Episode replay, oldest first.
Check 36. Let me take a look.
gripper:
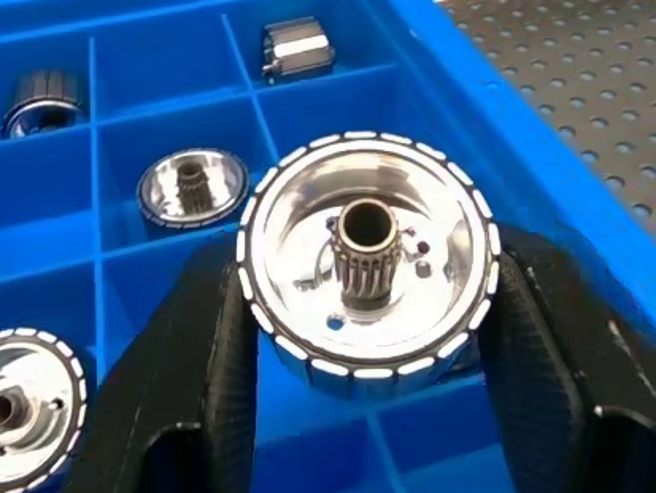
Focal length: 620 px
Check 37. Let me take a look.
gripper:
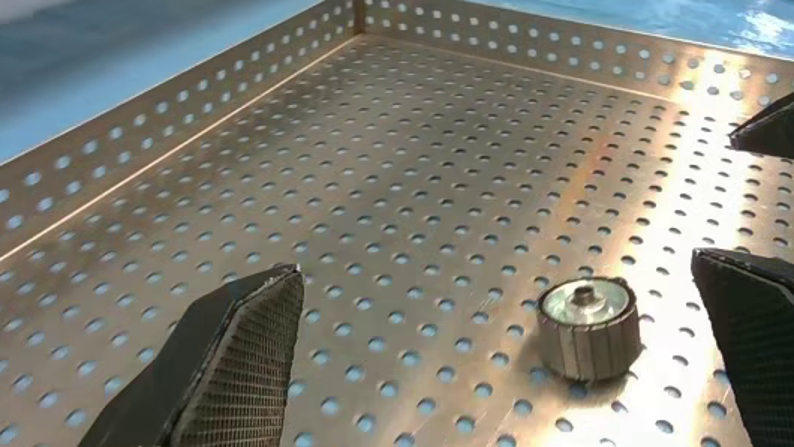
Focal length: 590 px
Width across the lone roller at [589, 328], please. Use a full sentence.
To fit around the lone roller at [589, 328], the fingers should spread 3.6 cm.

